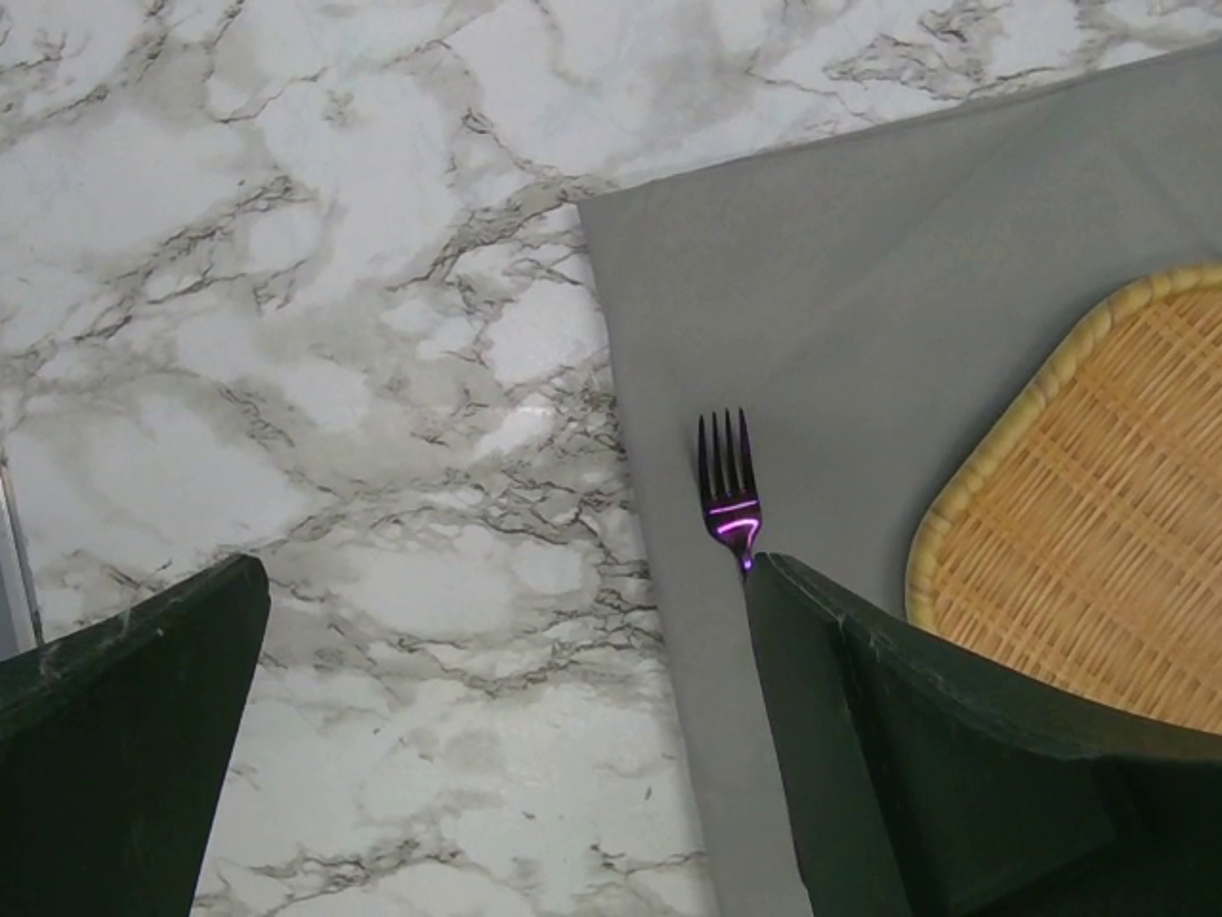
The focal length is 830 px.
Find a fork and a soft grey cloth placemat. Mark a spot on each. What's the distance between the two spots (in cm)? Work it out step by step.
Fork: pixel (730, 501), depth ≈ 34.5 cm
Soft grey cloth placemat: pixel (848, 281), depth ≈ 33.8 cm
Offset across the image ≈ 10.2 cm
Depth offset = 34.5 − 33.8 = 0.7 cm
Distance = √(offset across the image² + depth offset²) = √(10.2² + 0.7²) = 10.2 cm
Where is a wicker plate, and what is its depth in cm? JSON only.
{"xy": [1129, 562], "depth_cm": 33.0}
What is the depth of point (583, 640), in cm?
36.8
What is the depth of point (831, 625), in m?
0.11
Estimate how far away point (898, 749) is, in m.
0.09
